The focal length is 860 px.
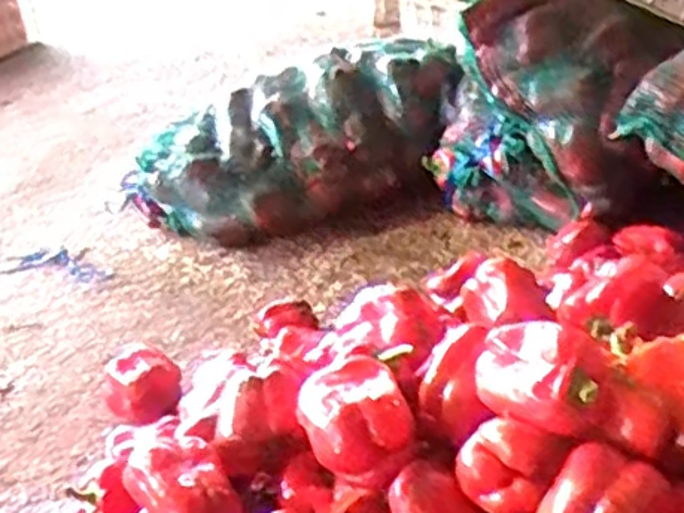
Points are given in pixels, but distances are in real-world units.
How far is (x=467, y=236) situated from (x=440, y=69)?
36.9 centimetres

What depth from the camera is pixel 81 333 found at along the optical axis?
4.867 feet

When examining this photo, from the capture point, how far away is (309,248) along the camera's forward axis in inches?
64.83

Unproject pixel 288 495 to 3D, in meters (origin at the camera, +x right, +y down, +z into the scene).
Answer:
(-0.053, 0.236, 0.852)

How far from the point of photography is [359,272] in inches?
62.05

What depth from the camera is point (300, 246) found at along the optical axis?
1.653m

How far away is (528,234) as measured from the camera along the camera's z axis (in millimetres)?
1577

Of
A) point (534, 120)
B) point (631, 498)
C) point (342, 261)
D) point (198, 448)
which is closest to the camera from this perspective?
point (631, 498)

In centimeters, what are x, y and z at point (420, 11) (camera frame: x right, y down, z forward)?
(18.7, -58.1, 204.0)

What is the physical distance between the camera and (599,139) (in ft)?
4.602

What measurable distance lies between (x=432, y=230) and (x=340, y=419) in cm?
87.5

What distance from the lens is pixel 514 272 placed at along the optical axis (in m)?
1.026

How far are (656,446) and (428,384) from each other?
0.216m

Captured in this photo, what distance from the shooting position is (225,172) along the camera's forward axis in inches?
64.65

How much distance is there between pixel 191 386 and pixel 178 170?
0.552 m

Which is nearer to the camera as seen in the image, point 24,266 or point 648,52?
point 648,52

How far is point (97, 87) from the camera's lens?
2347mm

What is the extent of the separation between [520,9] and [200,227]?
710 millimetres

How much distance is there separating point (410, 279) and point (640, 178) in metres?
0.428

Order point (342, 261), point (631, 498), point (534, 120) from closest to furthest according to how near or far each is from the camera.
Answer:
point (631, 498), point (534, 120), point (342, 261)

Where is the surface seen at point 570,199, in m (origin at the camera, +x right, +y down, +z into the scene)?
(0.393, -0.099, 1.481)

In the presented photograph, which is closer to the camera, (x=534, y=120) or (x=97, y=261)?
(x=534, y=120)

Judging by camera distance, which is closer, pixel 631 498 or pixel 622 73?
pixel 631 498
